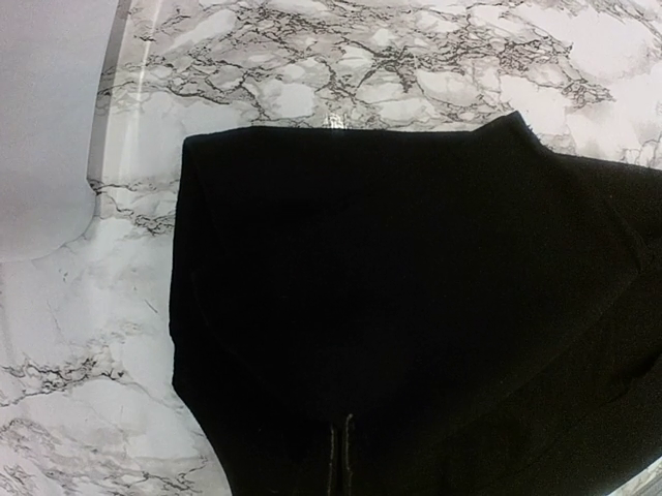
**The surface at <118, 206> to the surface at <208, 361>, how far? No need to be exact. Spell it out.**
Ninety-four millimetres

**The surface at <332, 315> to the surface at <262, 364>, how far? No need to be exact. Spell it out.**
Forty-two millimetres

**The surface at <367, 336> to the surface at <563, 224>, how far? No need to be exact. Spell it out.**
One hundred thirty-seven millimetres

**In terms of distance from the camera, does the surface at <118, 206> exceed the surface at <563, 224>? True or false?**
False

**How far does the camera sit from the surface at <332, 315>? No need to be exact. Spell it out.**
One hundred sixty-six millimetres

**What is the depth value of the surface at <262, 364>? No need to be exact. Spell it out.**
One hundred sixty-two millimetres

